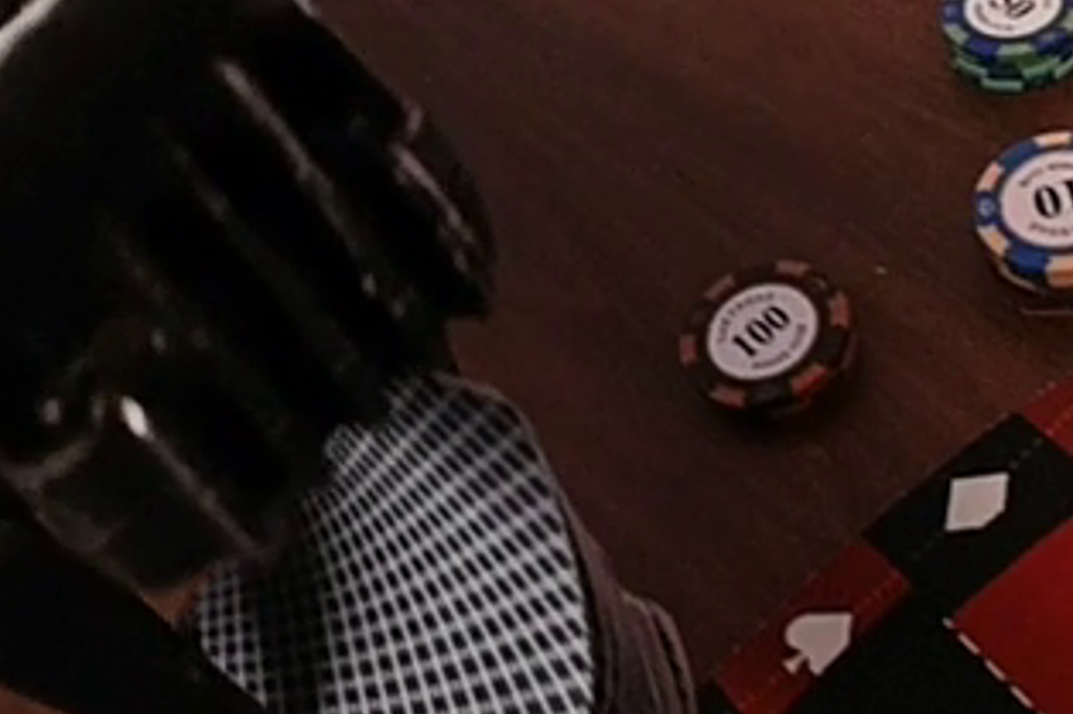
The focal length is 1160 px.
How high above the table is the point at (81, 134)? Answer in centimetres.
About 19.2 cm.

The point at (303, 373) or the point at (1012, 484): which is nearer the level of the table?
The point at (1012, 484).

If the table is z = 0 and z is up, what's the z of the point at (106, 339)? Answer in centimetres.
About 18.5 cm.

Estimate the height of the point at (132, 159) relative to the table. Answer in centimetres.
About 18.9 cm.

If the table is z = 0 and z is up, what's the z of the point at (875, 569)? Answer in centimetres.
About 0.0 cm.

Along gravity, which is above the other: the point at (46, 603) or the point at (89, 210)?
The point at (89, 210).

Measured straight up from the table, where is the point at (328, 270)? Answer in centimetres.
About 17.8 cm.

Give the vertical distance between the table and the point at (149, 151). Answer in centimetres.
About 18.9 cm.

